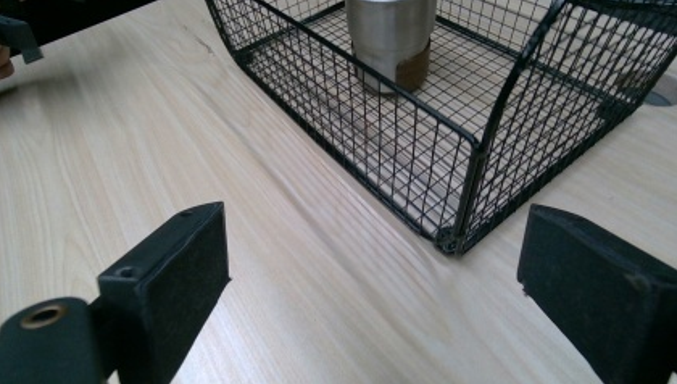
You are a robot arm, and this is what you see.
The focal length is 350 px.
[INFO] deeper object, pixel <211, 142> vs pixel <340, 34>: pixel <340, 34>
[INFO] pixel <329, 342> observed depth: 0.20 metres
[INFO] lens-to-pixel <416, 325> distance: 0.20 metres
[INFO] pixel <28, 207> camera depth: 0.29 metres
[INFO] straight-line distance pixel <416, 325> to pixel <166, 168>: 0.24 metres
